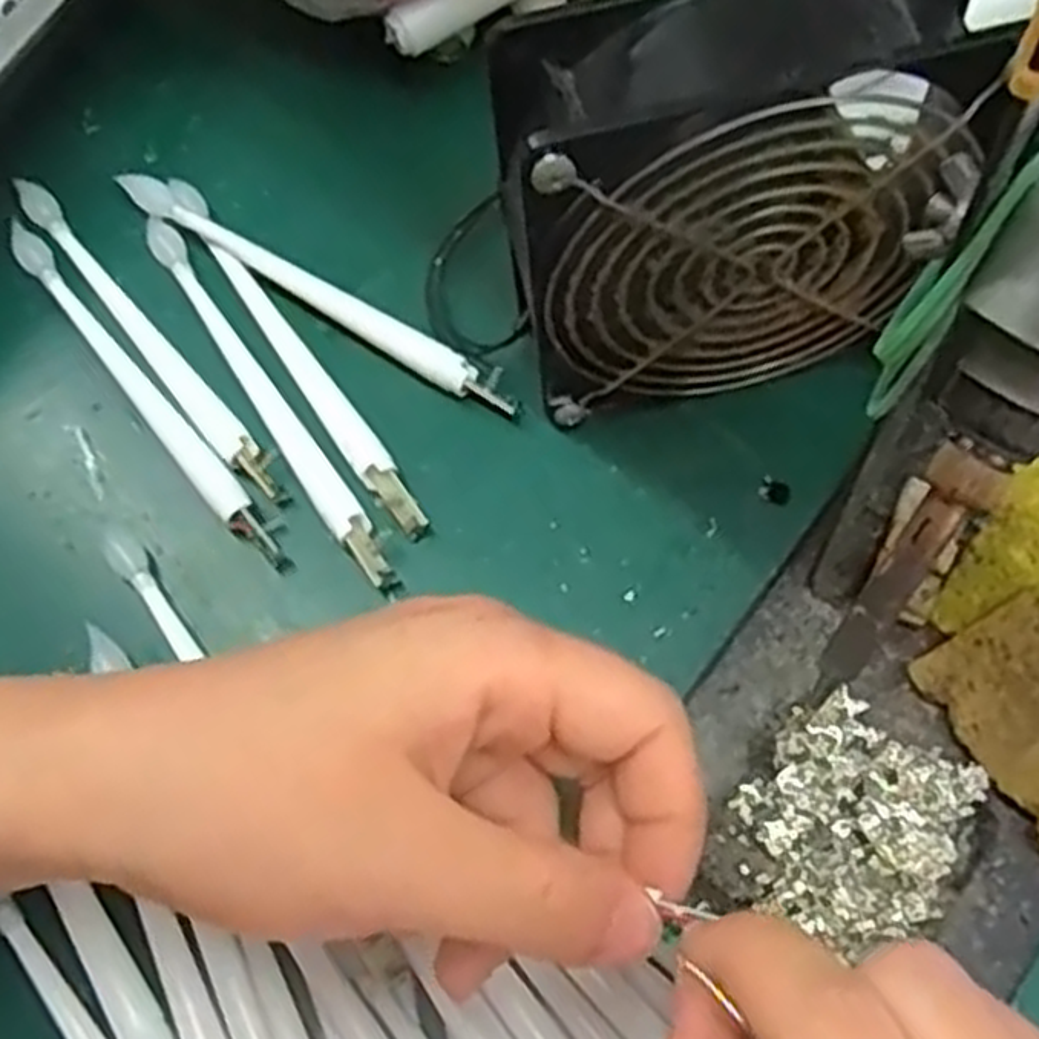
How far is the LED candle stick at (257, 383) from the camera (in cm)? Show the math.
Endpoints: (146, 220), (393, 589)
Actual span ~ 13.7 cm
Span in pixels = sqrt((393 - 146)**2 + (589 - 220)**2) = 444 px
Focal length ~ 1100 px
Depth = focal length * actual span / span in pixels = 1100 * 13.7 / 444 = 33.9 cm
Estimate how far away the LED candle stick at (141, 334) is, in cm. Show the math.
Endpoints: (14, 180), (284, 502)
Actual span ~ 13.5 cm
Span in pixels = sqrt((284 - 14)**2 + (502 - 180)**2) = 420 px
Depth = focal length * actual span / span in pixels = 1100 * 13.5 / 420 = 35.4 cm
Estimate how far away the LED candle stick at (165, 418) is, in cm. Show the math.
Endpoints: (11, 223), (281, 569)
Actual span ~ 13.8 cm
Span in pixels = sqrt((281 - 11)**2 + (569 - 223)**2) = 439 px
Depth = focal length * actual span / span in pixels = 1100 * 13.8 / 439 = 34.6 cm
